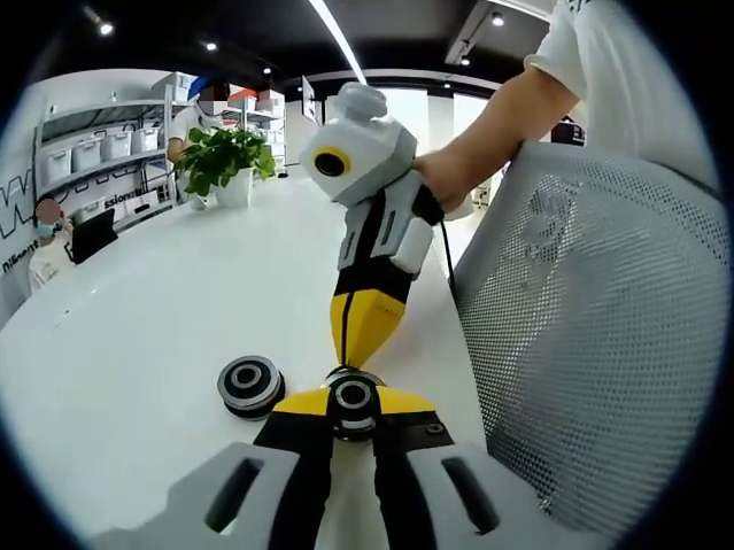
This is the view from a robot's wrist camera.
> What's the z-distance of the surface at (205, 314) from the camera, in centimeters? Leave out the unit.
20.9
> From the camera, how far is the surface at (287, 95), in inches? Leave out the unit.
173.1
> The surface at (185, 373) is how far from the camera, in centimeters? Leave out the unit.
13.9
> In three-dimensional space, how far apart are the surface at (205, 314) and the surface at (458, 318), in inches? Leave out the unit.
10.0
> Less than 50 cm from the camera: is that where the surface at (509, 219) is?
yep
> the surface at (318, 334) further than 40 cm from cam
nope
